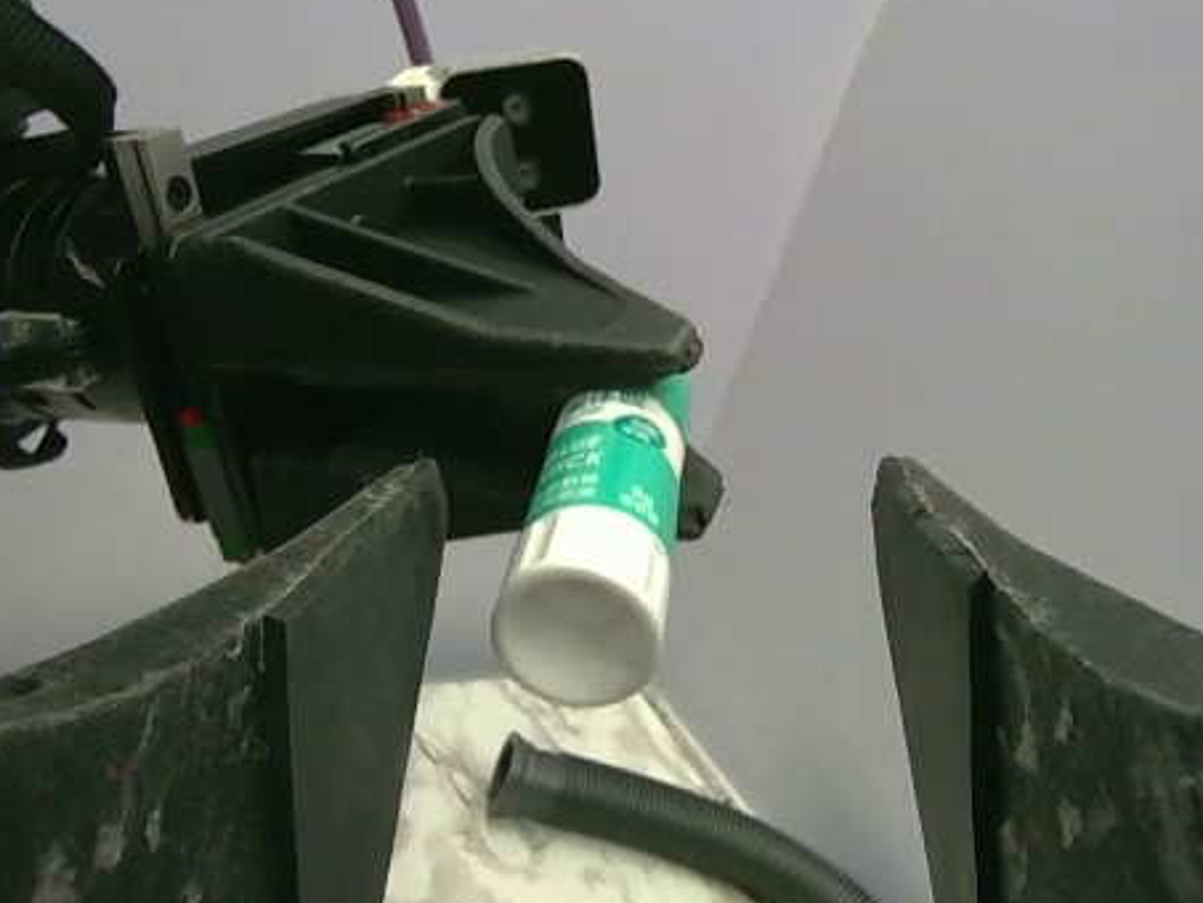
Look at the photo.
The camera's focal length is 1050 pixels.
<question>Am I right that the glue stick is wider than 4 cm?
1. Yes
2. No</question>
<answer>2</answer>
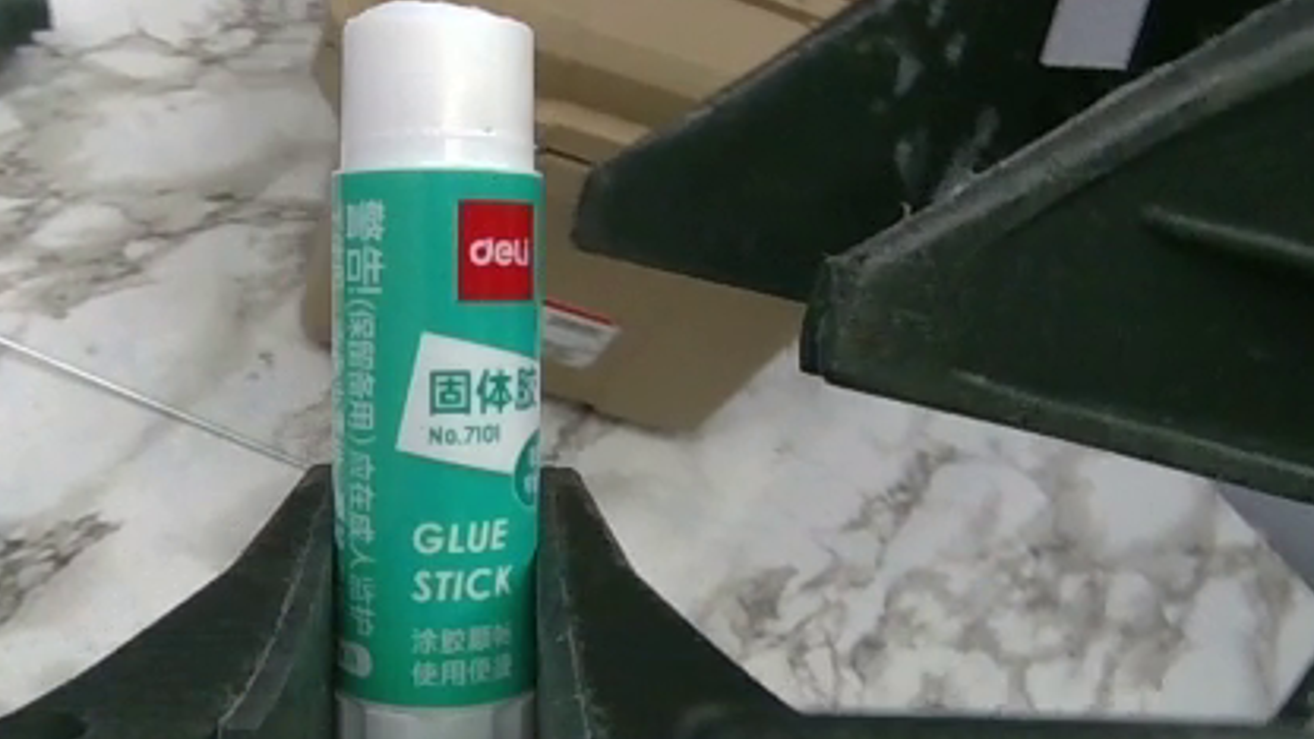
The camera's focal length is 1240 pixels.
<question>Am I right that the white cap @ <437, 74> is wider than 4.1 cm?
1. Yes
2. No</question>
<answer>2</answer>
